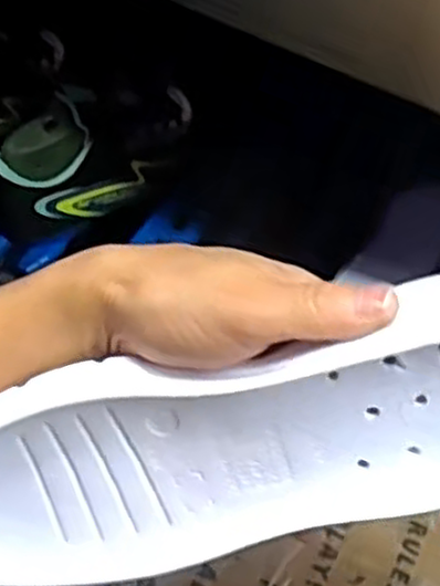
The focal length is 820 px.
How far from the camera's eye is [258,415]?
34.4cm

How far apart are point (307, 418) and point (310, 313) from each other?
5.5cm

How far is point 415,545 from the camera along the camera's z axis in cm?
56.9

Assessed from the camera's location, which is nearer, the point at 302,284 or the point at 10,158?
the point at 302,284

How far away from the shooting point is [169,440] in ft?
1.16

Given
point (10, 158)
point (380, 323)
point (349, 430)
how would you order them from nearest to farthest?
point (380, 323), point (349, 430), point (10, 158)

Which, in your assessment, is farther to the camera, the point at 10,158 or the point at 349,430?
the point at 10,158

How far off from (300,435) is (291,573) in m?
0.25

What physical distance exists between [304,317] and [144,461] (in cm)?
10.3

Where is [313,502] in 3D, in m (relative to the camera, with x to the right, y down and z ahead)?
(0.040, 0.091, 0.353)

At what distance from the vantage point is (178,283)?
320 mm

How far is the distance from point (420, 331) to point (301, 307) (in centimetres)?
4.6

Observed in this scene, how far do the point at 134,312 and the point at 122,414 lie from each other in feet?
0.17

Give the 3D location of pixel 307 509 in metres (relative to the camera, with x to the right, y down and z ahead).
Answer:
(0.038, 0.094, 0.353)

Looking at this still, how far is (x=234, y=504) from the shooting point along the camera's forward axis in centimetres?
36.1

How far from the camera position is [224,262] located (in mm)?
325

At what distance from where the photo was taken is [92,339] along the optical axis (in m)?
0.35

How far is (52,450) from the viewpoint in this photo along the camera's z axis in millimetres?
354

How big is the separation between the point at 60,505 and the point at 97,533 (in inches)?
0.88

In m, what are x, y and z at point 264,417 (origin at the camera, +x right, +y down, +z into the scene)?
(0.019, 0.053, 0.344)

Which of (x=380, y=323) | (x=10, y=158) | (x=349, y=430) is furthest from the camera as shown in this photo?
(x=10, y=158)

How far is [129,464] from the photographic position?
360mm
